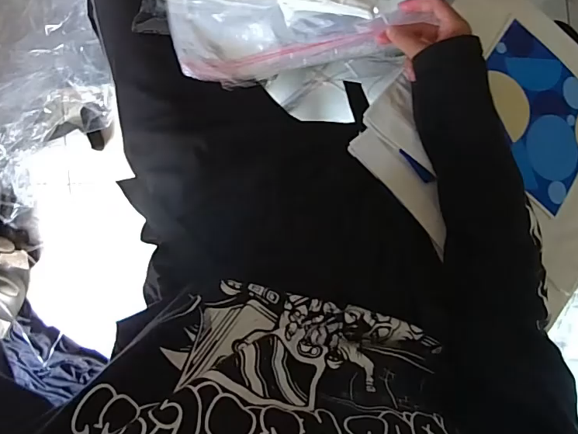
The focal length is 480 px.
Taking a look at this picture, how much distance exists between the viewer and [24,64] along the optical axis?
599 millimetres

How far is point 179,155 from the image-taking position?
1.490 ft

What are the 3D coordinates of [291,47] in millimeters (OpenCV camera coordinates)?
(5, -176, 479)

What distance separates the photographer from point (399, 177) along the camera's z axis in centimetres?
44.9

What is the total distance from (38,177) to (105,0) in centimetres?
72.6

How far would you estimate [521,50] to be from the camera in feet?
1.481

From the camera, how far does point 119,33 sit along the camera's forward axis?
1.522 ft

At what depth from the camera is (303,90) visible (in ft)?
3.177

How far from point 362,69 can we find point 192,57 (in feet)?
1.891

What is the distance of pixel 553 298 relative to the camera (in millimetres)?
426

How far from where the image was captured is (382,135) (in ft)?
1.475

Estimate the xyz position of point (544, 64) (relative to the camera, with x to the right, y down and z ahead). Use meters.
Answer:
(0.285, -0.152, 0.449)

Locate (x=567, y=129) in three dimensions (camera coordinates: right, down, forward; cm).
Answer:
(30.4, -8.0, 44.5)

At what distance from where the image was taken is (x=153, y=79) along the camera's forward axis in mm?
460
